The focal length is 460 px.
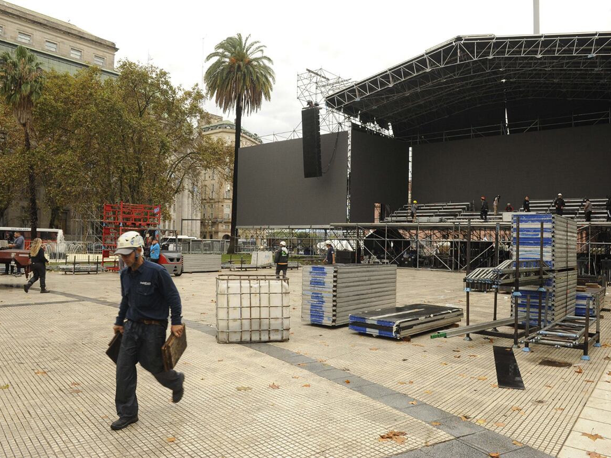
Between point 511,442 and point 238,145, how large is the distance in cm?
3745

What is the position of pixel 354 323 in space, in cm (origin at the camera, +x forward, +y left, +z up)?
(915, -98, -187)

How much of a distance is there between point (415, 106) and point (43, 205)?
113 ft

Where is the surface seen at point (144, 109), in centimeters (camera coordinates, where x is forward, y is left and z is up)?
(3390, 1171, 868)

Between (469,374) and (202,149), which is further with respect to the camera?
(202,149)

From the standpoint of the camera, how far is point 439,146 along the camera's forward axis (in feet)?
124

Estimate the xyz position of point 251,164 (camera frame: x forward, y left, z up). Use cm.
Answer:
(4231, 492, 588)

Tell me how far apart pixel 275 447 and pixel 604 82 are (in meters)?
31.6

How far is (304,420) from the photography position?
15.3ft

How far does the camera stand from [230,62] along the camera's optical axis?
37.9 metres

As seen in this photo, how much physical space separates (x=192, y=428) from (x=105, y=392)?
5.37ft

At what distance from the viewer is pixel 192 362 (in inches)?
271

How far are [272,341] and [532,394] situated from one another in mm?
4331

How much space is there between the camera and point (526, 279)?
8.10 meters

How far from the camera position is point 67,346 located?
770 cm

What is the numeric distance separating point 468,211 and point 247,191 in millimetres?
19433

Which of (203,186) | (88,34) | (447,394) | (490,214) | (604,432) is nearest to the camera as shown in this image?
(604,432)

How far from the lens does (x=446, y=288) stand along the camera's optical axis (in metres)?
18.7

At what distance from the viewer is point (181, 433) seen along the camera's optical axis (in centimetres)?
433

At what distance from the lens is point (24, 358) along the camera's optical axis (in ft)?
22.5

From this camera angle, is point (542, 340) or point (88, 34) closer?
point (542, 340)

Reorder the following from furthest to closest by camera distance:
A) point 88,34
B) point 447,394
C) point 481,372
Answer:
point 88,34
point 481,372
point 447,394

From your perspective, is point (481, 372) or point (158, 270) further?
point (481, 372)
